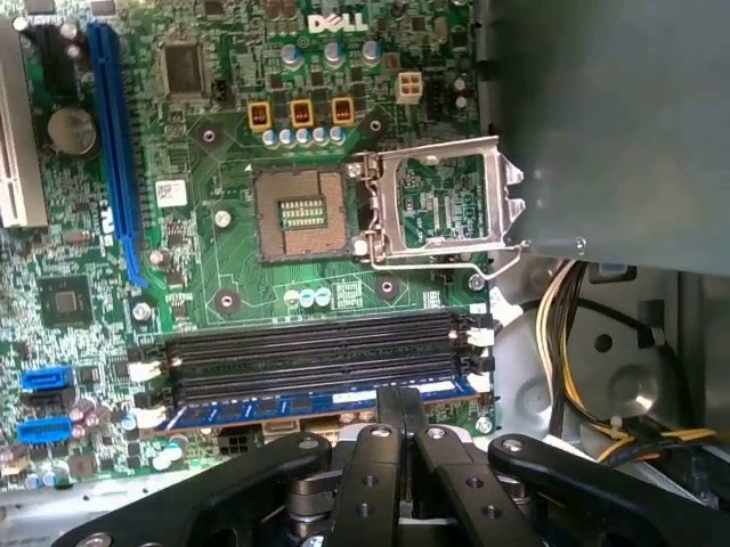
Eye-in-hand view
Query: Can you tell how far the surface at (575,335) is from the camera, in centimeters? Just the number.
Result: 23.6
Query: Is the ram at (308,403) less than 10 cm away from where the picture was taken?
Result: no
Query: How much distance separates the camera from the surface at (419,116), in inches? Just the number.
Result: 8.2
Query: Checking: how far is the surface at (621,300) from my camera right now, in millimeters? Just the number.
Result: 236
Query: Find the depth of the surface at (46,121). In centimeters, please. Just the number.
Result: 19.3
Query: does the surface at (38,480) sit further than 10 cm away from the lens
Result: yes
